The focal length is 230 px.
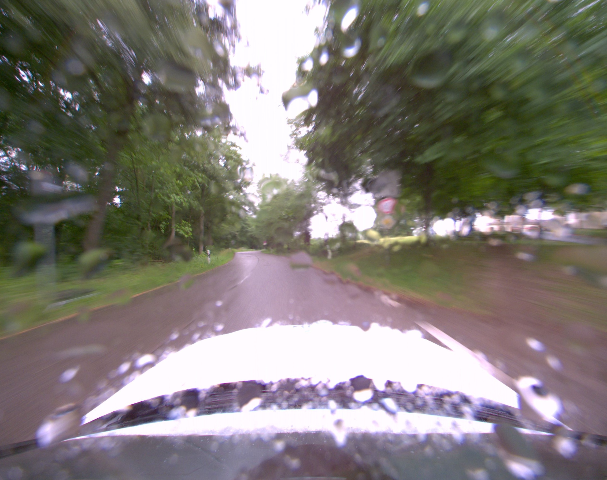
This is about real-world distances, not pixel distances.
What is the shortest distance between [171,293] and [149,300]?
81 cm

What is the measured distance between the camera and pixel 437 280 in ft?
20.8

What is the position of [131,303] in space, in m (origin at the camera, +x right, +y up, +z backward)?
(-5.21, -1.89, -6.70)

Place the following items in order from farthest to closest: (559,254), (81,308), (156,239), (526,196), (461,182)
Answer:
1. (526,196)
2. (156,239)
3. (461,182)
4. (559,254)
5. (81,308)

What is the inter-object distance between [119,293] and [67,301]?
131 cm

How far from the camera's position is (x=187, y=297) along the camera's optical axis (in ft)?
20.3

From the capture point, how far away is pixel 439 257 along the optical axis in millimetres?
7636

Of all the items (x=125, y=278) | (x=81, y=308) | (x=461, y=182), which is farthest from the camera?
(x=461, y=182)

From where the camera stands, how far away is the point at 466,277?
6101mm

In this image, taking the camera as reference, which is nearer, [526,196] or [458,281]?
[458,281]

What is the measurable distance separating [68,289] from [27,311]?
1713mm

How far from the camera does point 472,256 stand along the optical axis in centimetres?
717

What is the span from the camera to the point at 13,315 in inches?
167

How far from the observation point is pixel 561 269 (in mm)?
5392

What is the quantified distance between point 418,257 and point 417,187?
2981mm

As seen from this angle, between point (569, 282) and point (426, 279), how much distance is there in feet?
9.21

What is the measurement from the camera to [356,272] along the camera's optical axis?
886 centimetres

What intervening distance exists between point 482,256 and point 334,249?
13.0m

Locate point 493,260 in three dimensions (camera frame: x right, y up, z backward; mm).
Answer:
(5394, -641, -6589)

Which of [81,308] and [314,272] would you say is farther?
[314,272]

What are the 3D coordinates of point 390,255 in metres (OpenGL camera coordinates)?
(3.37, -0.68, -9.20)

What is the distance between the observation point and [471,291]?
547cm

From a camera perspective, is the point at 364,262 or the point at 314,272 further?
the point at 314,272
